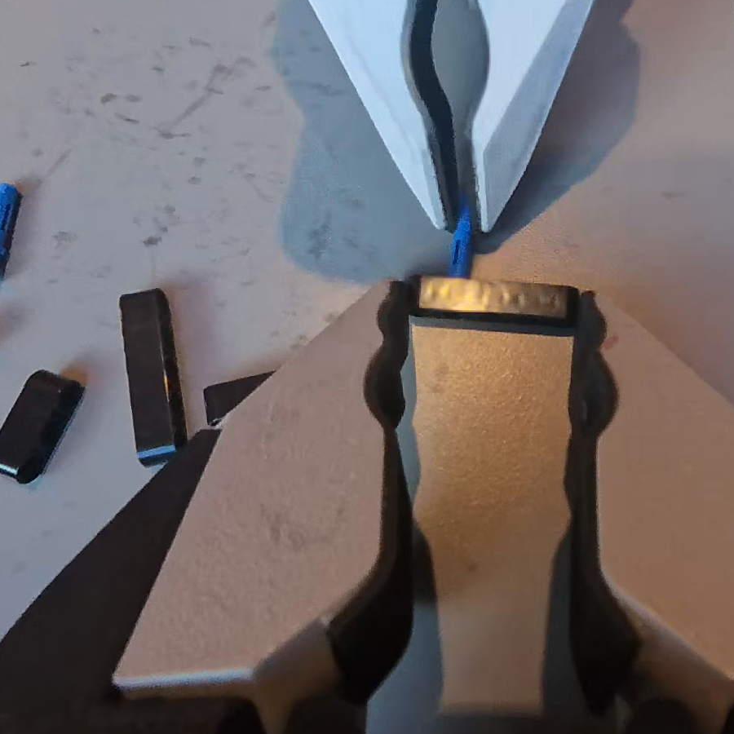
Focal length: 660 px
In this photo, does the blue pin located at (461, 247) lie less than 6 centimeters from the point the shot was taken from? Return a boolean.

False

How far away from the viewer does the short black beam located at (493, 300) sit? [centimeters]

14.4

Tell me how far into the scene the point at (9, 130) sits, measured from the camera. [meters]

0.181

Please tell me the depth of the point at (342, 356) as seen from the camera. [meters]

0.112

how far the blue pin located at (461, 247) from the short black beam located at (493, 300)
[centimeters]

1.6

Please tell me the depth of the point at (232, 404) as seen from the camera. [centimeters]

15.0

